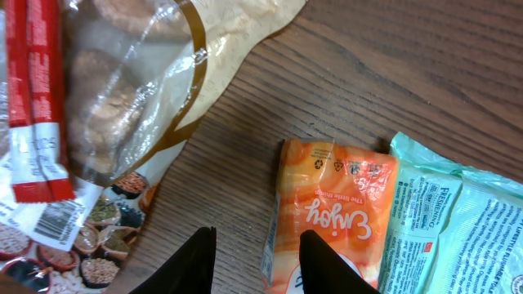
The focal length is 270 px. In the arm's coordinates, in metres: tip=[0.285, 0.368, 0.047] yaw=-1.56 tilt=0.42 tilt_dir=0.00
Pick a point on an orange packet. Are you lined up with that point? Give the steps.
Orange packet: pixel (337, 180)
Spot straight below the gripper: (259, 207)
Error right in the picture ≈ 0.035 m
Error up in the picture ≈ 0.020 m
Picture right, in the arm's axes = (cos(yaw), sin(yaw)) = (cos(-1.56), sin(-1.56)) = (0.011, -1.000)
Picture up, in the arm's axes = (-sin(yaw), cos(yaw)) = (1.000, 0.011)
Move = error right × picture right + error up × picture up = 0.035 × (0.011, -1.000) + 0.020 × (1.000, 0.011) = (0.020, -0.035) m
Target = tip + move = (0.285, 0.368) + (0.020, -0.035) = (0.305, 0.333) m
Distance to move = √(0.020² + (-0.035)²) = 0.040 m
Lined up (within 0.02 m)? 0.040 ≥ 0.02, so no
